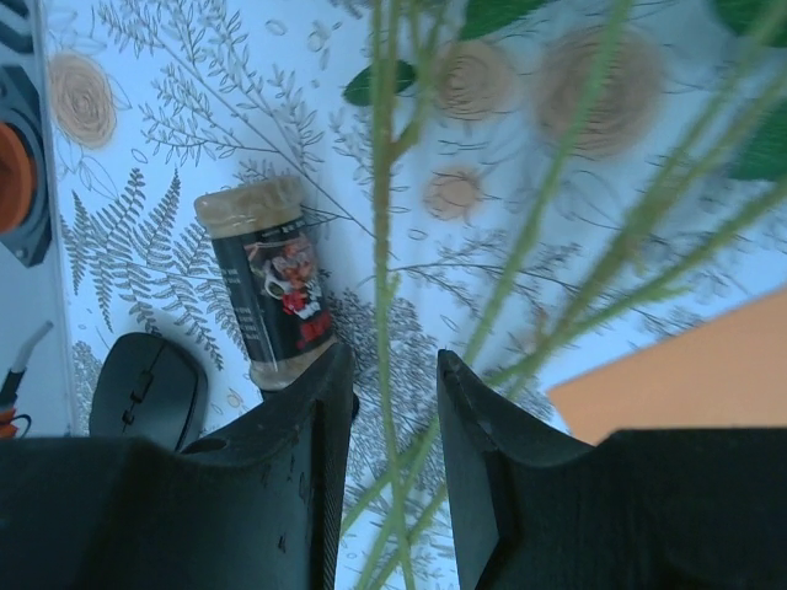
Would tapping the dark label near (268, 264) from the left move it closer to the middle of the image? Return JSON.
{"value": "yes"}

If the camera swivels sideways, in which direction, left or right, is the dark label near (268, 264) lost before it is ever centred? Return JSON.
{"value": "right"}

